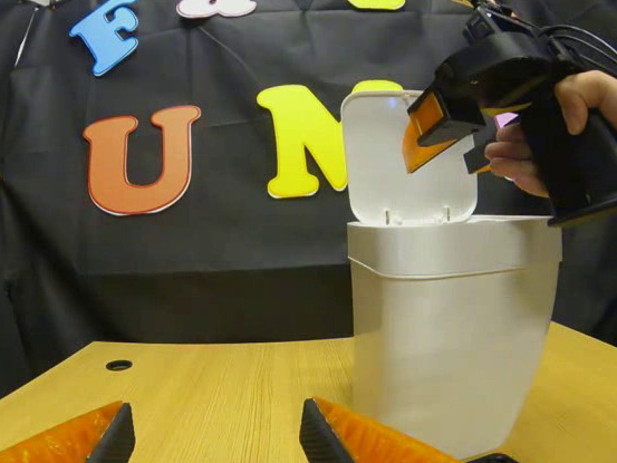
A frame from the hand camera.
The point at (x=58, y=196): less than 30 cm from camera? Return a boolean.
False
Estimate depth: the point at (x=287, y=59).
Around 76.1 cm
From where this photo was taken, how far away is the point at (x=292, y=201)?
Around 74.4 cm
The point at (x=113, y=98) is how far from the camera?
Around 73.2 cm
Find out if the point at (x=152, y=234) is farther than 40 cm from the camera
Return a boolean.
True
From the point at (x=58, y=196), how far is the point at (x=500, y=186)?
Around 103.8 cm
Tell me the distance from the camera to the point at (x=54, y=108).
Around 69.0 cm
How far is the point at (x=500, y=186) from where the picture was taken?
Around 75.5 cm
